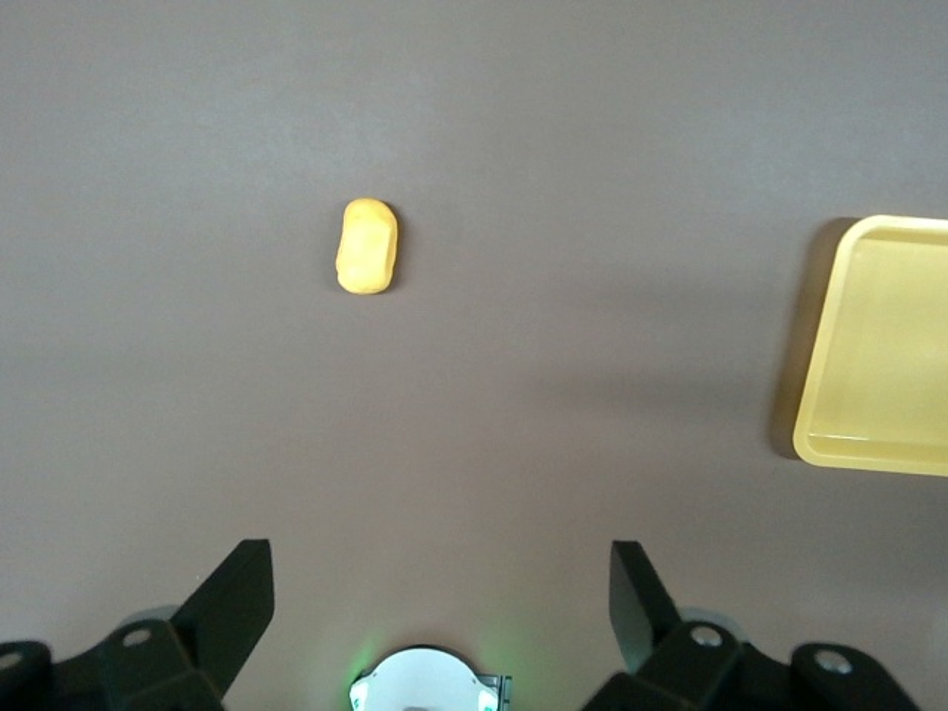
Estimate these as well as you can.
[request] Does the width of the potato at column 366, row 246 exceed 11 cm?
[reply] no
